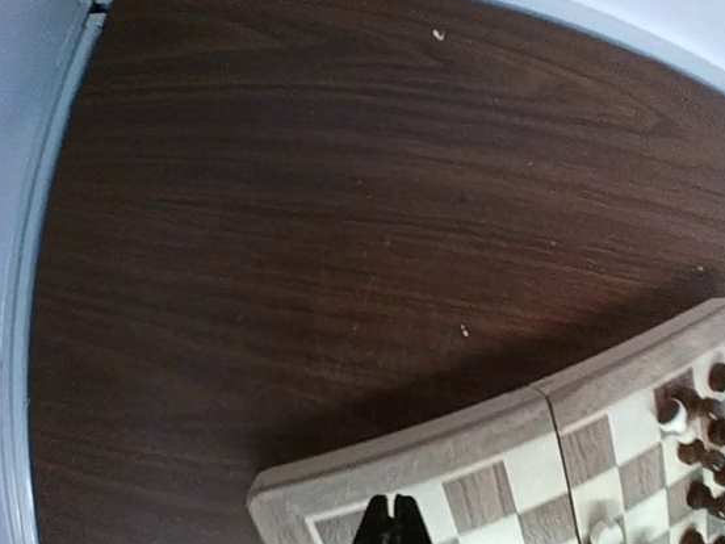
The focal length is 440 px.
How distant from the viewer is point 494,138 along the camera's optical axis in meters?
0.22

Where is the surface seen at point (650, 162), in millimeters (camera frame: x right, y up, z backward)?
(173, 68, -223)

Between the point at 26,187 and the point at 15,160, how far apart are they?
0.02 meters

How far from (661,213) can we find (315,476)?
0.24 meters

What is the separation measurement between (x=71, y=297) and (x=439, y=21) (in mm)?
254

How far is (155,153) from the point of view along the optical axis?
0.21 m

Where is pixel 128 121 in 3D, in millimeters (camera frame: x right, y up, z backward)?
(-130, 83, -213)

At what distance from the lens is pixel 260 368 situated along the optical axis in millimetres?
207

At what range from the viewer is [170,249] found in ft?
0.69

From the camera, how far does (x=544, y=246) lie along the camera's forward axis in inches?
8.53

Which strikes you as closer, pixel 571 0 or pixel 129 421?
pixel 129 421

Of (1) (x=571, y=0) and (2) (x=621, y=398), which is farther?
(1) (x=571, y=0)

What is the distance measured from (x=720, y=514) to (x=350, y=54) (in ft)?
1.09

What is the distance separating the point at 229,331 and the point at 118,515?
13.0 centimetres

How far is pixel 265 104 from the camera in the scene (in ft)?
0.71

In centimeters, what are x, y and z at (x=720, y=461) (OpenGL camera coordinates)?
(19.6, -10.4, -17.2)

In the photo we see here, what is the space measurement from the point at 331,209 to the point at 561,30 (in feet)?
0.59

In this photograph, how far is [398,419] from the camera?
8.18 inches

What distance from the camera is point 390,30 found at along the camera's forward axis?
22.2 centimetres

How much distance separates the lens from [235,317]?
208 millimetres
